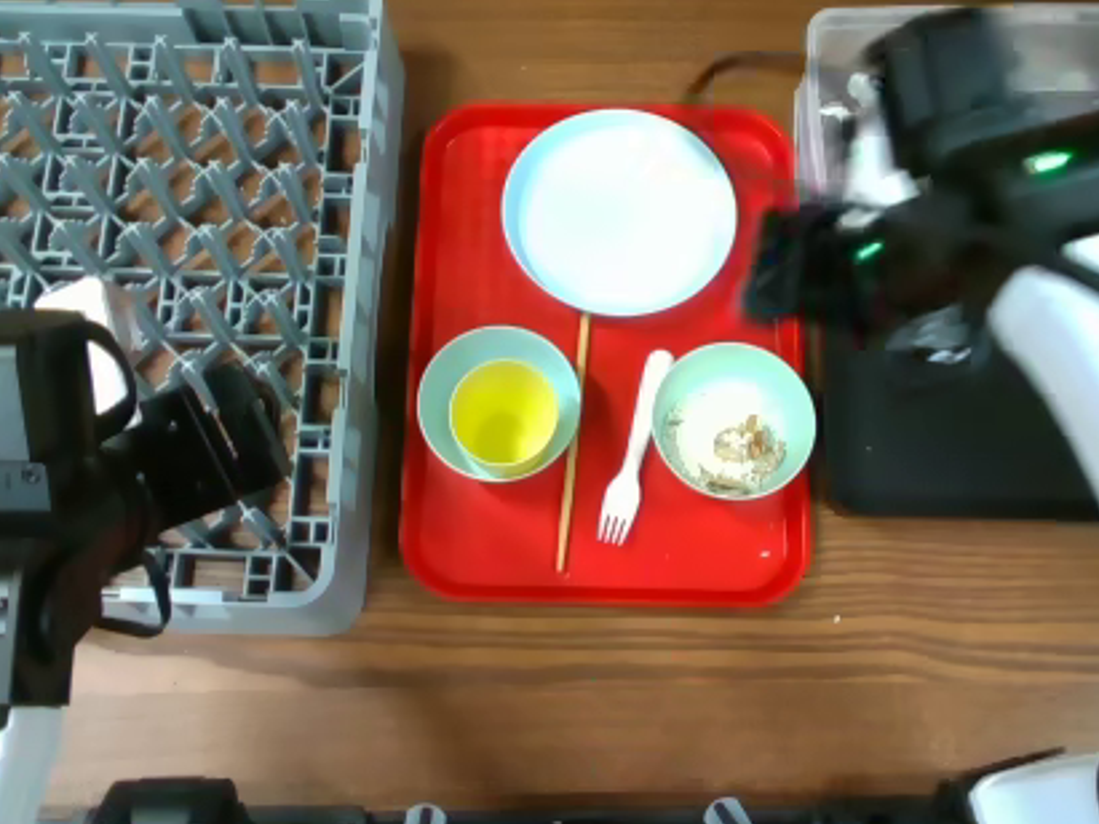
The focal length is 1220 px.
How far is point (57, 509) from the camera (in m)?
0.490
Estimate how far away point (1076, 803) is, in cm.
56.4
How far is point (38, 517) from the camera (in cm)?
48.7
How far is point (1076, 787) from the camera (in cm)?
56.0
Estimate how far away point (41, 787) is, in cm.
46.0
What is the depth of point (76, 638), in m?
0.469
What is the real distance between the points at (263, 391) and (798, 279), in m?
0.297
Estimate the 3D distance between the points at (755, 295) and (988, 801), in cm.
30.3
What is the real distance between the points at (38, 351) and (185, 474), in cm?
13.2
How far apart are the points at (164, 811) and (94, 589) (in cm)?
24.9
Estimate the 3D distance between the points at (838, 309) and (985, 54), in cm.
15.5
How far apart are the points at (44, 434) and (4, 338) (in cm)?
4.5
